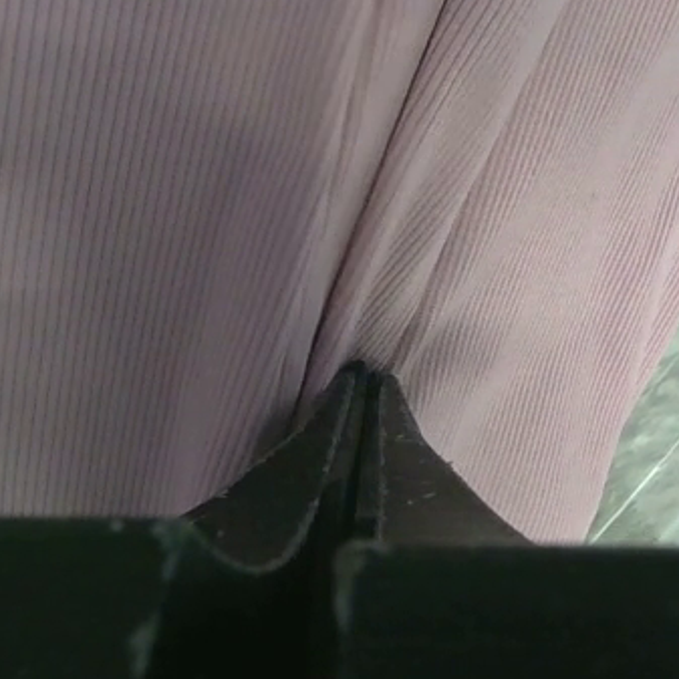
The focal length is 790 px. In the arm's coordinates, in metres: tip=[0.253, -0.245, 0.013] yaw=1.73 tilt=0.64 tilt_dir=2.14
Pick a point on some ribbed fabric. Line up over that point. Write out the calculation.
Ribbed fabric: pixel (146, 97)
Where the gripper would land: (355, 371)
Error right in the image ≈ -0.029 m
Error up in the image ≈ 0.062 m
Image right, in the arm's axes = (cos(yaw), sin(yaw)) = (cos(1.73), sin(1.73)) = (-0.159, 0.987)
Image up, in the arm's axes = (-sin(yaw), cos(yaw)) = (-0.987, -0.159)
Move = error right × image right + error up × image up = -0.029 × (-0.159, 0.987) + 0.062 × (-0.987, -0.159) = (-0.057, -0.038) m
Goal = tip + move = (0.253, -0.245) + (-0.057, -0.038) = (0.196, -0.283) m
Distance to move = √((-0.057)² + (-0.038)²) = 0.069 m
Lined up before moving (within 0.02 m)? 0.069 ≥ 0.02, so no
